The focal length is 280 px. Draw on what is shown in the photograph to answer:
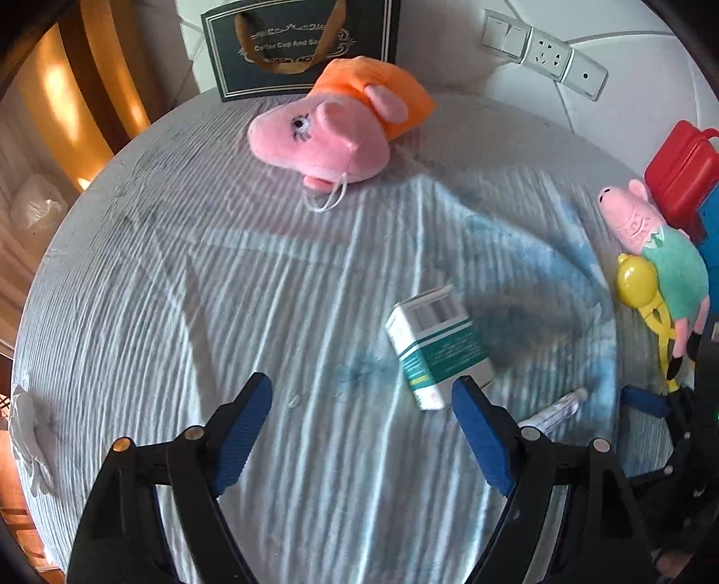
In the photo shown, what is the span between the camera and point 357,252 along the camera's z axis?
19.7 cm

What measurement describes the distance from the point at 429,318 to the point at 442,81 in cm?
45.7

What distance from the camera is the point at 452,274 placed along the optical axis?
0.191 metres

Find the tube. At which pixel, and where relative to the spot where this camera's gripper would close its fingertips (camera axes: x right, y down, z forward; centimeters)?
[557, 409], offset (13.4, 3.6, 1.0)

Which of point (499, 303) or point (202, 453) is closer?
point (202, 453)

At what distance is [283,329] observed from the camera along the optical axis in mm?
173

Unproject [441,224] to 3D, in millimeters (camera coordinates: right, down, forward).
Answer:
(68, -65, 211)

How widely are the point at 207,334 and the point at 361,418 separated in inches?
4.59

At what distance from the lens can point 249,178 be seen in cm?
23.2

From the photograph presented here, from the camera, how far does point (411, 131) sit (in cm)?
27.0

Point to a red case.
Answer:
[682,171]

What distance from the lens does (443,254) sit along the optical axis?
199 millimetres

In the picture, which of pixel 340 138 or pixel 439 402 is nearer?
pixel 439 402

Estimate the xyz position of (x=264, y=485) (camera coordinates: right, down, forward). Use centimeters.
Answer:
(-5.6, 10.8, 13.1)

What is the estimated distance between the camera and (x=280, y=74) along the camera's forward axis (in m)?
0.280

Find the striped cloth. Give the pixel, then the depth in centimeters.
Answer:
(225,292), 18.2 centimeters

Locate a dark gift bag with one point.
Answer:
(297,45)

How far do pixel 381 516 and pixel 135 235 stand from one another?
32.1cm

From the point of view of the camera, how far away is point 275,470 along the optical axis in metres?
0.136

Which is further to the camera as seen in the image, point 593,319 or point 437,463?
point 593,319

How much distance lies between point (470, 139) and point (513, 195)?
0.102 m
